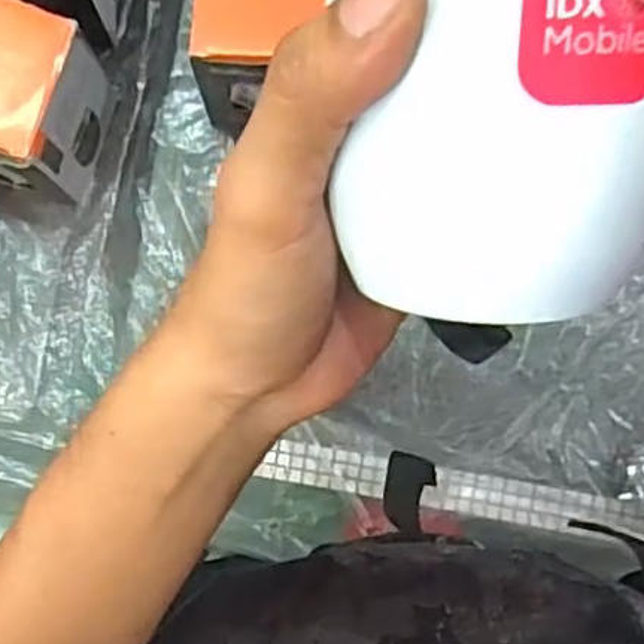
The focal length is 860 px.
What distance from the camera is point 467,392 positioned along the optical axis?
62.7 cm

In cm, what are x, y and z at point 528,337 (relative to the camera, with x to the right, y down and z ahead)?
(14.2, 1.3, 63.3)

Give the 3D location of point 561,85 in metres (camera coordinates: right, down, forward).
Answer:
(0.044, -0.044, 0.176)

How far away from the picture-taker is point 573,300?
19.5cm

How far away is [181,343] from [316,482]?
1.304 feet

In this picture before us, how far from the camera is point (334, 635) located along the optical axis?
306mm

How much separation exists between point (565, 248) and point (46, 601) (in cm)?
19.7

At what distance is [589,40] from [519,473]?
48.3 cm

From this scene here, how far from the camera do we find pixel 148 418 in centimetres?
24.9

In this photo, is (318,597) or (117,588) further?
(318,597)

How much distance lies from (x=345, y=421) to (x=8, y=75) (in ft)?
1.043

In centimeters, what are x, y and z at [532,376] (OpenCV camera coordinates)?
(14.6, 4.0, 63.1)

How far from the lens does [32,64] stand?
20.47 inches

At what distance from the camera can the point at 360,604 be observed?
13.14 inches

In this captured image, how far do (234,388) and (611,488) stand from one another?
44.8 centimetres

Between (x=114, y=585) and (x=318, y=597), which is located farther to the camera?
(x=318, y=597)

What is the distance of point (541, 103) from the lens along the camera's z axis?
17.7 cm

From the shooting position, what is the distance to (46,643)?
27.8 centimetres

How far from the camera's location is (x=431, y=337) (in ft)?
2.059
